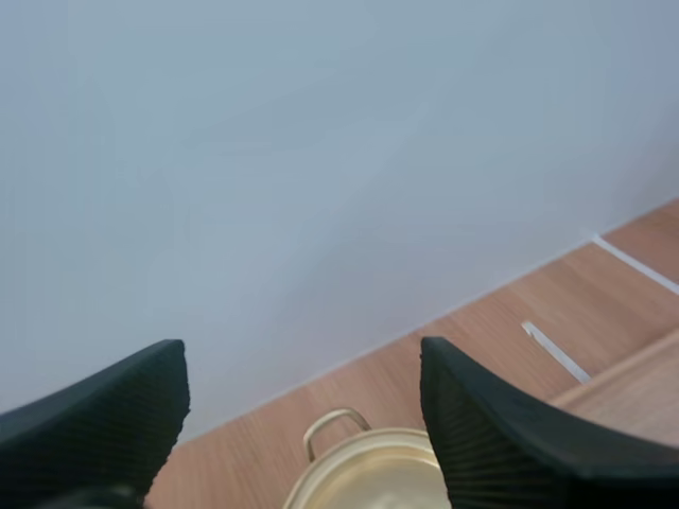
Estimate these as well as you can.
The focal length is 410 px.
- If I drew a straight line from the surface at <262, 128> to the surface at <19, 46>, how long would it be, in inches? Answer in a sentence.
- My estimate is 4.8 in.
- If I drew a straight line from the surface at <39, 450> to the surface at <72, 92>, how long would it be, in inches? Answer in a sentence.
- My estimate is 7.7 in.
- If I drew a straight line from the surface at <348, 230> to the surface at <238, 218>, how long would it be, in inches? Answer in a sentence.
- My estimate is 4.0 in.
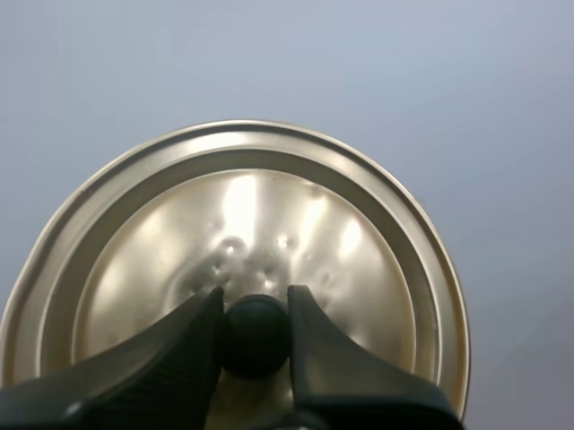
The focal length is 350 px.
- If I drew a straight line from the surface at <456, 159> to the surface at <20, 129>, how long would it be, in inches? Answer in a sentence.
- My estimate is 14.8 in.
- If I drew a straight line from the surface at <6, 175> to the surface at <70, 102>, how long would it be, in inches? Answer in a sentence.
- My estimate is 3.2 in.
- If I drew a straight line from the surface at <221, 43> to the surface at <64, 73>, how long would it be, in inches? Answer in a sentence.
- My estimate is 5.2 in.
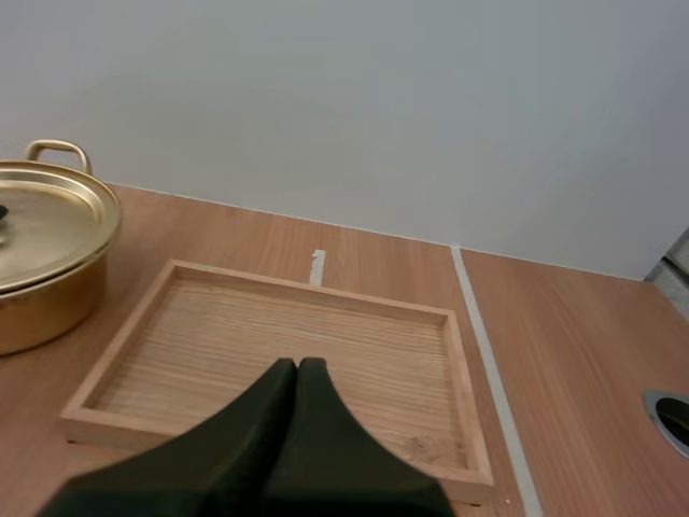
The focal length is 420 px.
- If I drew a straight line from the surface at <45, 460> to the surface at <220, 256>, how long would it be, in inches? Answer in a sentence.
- My estimate is 8.7 in.
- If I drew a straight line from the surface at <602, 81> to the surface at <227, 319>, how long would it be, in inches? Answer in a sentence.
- My estimate is 16.0 in.
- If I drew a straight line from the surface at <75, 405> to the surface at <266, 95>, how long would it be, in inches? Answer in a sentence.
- My estimate is 12.5 in.
